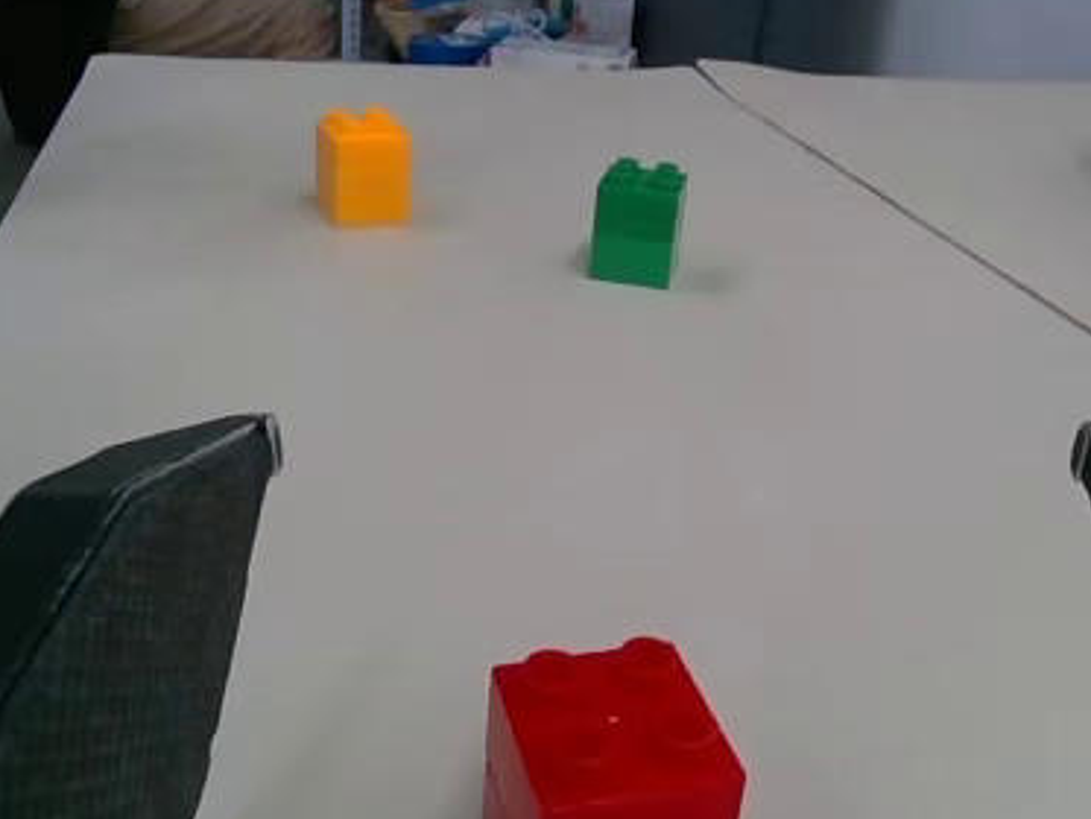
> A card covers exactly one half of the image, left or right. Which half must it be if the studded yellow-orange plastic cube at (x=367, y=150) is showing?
right
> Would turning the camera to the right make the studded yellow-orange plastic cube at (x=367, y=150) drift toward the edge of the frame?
yes
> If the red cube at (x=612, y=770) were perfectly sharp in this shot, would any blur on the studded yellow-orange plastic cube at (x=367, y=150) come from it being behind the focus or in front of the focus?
behind the focus
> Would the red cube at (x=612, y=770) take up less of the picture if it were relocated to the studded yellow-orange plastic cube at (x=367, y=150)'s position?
yes
